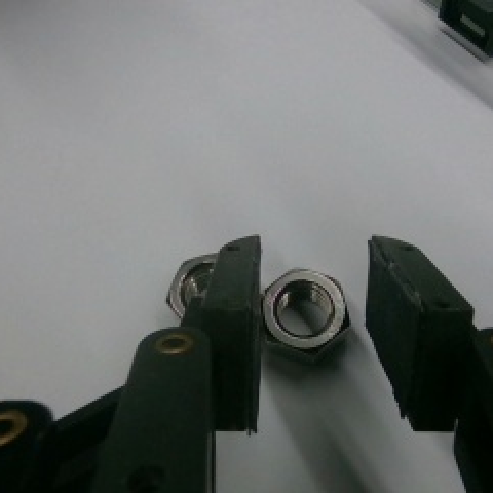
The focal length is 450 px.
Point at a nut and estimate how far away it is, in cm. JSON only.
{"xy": [302, 286], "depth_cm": 10.0}
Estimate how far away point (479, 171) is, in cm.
14.3
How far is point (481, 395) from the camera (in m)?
0.062
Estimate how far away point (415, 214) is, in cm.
13.6
